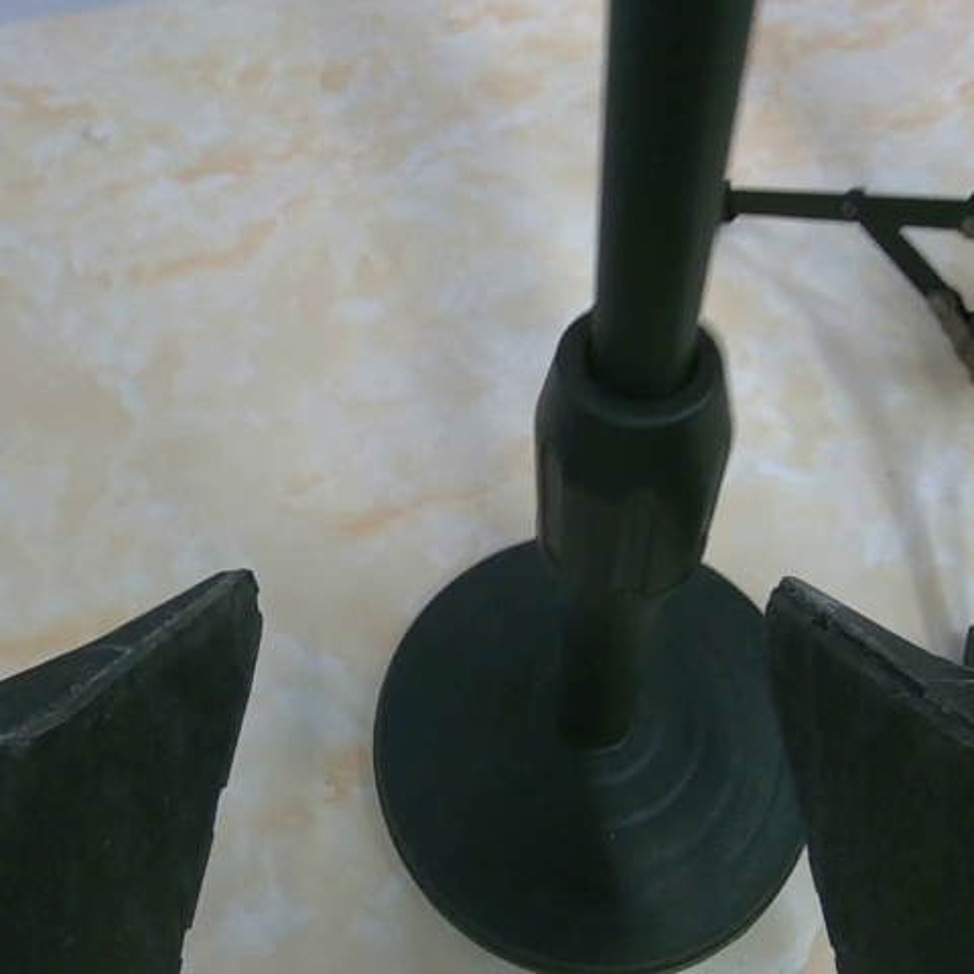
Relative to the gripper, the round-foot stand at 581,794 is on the right.
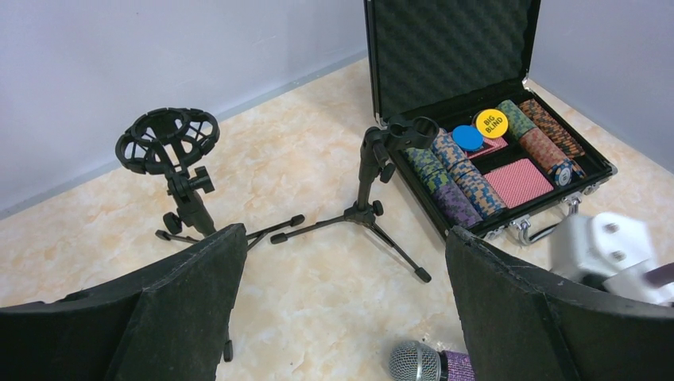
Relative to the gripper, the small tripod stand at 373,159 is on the right.
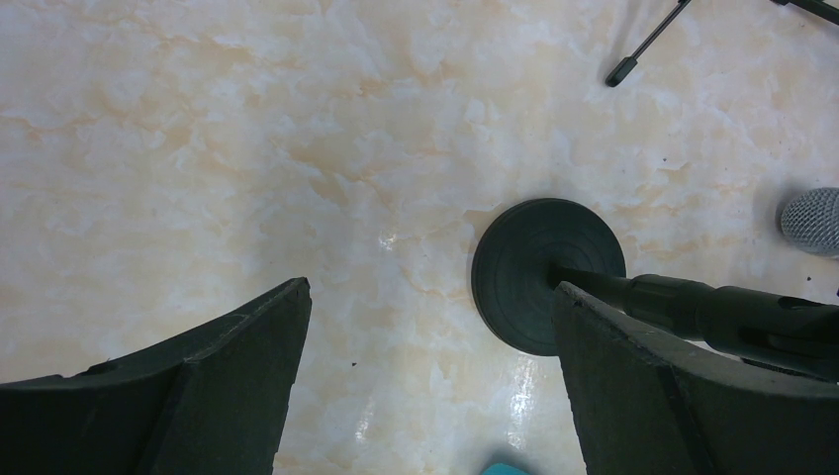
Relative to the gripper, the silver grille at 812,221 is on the right.
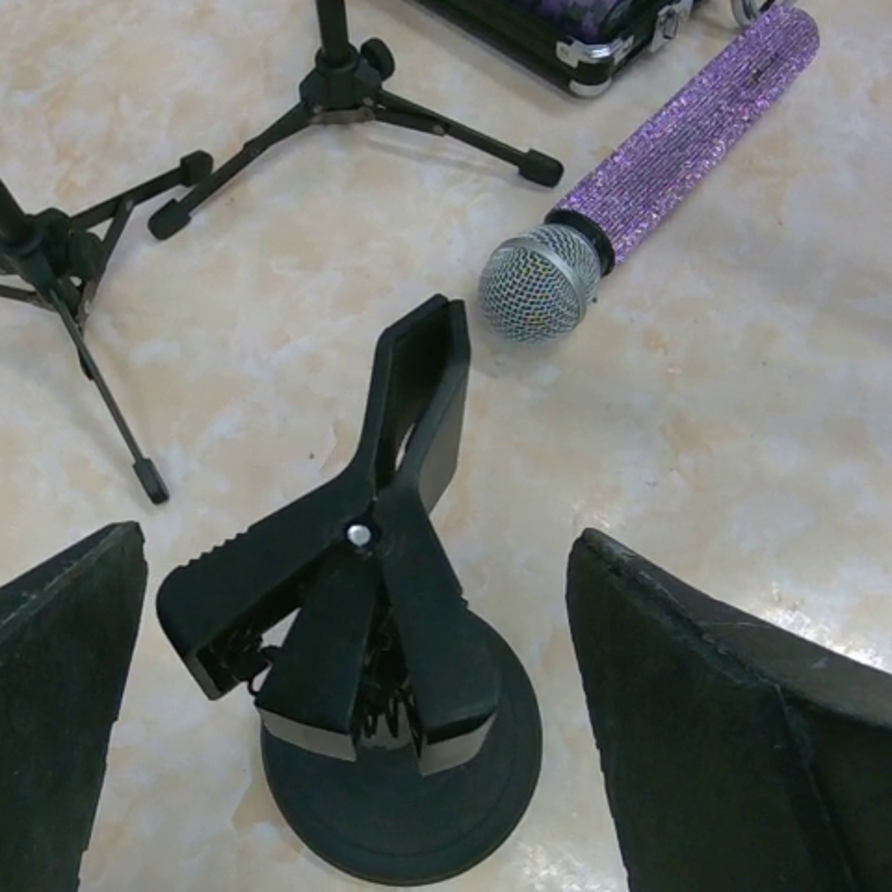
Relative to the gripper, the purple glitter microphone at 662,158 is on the right.
